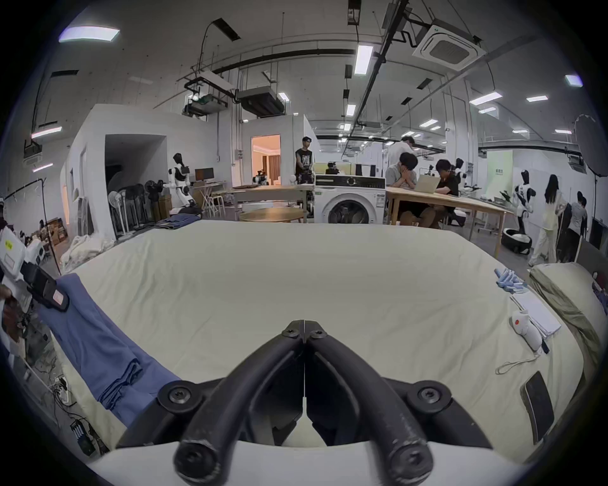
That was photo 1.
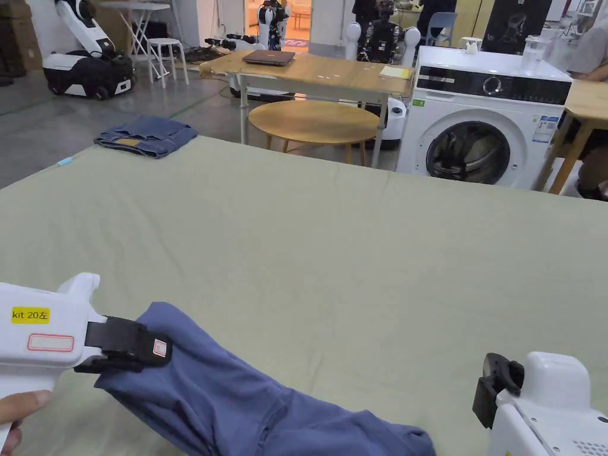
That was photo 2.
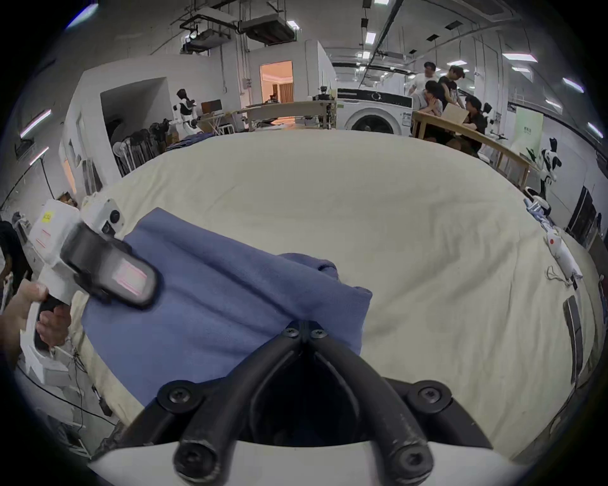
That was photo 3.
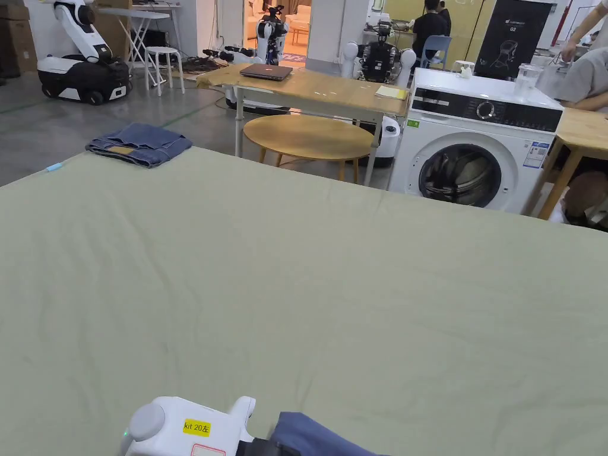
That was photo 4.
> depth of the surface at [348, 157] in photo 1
It's 718.0cm away.
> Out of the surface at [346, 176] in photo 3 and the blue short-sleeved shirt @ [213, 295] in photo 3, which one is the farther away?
That's the surface at [346, 176] in photo 3.
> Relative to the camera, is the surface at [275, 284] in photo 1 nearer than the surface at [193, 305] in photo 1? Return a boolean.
False
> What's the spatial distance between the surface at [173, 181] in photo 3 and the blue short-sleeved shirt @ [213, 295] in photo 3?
Looks like 35.9cm.
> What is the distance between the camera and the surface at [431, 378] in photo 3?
The surface at [431, 378] in photo 3 sits about 8.0cm away.
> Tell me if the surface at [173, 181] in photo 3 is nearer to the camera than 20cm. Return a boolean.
False
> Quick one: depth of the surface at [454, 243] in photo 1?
Around 70.2cm.
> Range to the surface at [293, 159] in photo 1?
Around 591.3cm.
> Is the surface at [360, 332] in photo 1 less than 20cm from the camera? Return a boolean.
False
